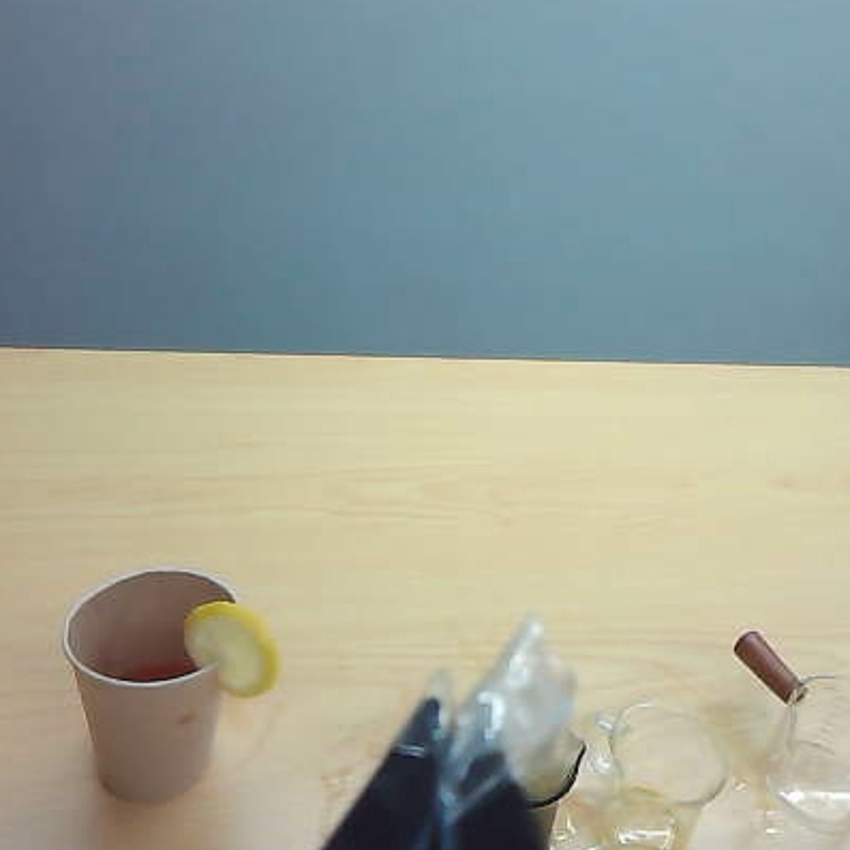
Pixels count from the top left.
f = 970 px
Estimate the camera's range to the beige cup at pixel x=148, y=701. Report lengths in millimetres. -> 429
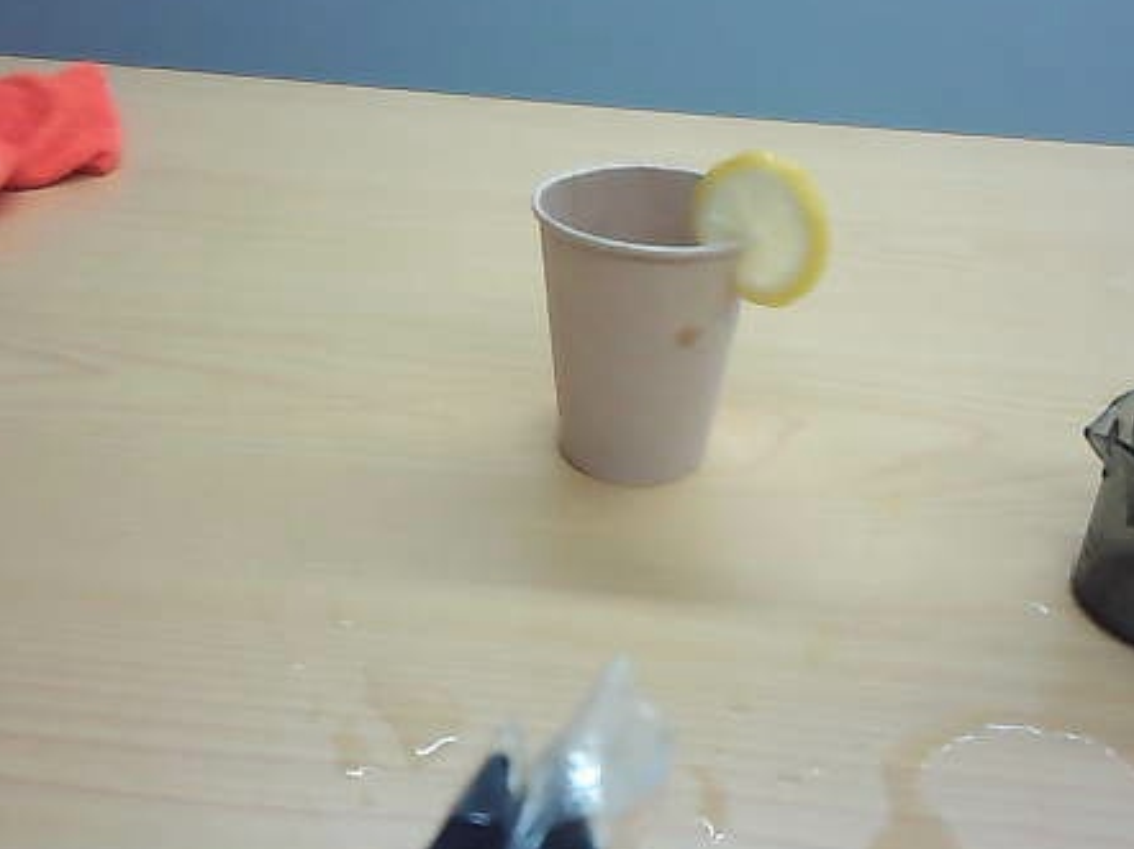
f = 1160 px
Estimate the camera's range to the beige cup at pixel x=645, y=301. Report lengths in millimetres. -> 357
